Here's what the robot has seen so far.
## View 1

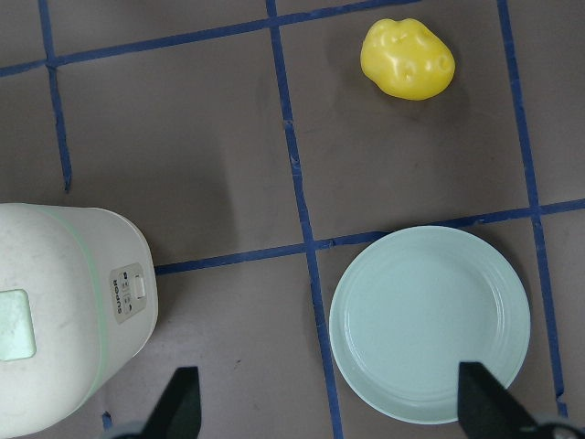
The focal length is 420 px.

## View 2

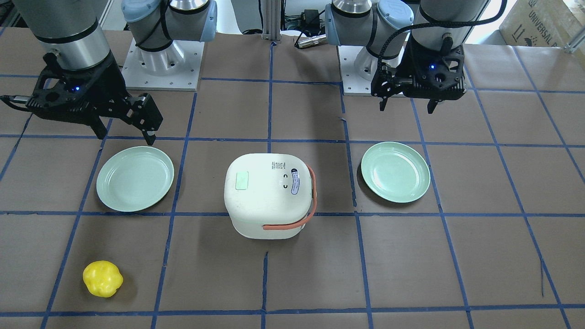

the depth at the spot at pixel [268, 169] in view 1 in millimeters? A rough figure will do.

453

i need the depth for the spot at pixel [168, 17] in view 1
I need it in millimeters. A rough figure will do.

453

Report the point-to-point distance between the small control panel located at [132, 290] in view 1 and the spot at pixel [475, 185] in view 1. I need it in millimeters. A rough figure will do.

355

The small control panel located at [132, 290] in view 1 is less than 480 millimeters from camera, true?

yes

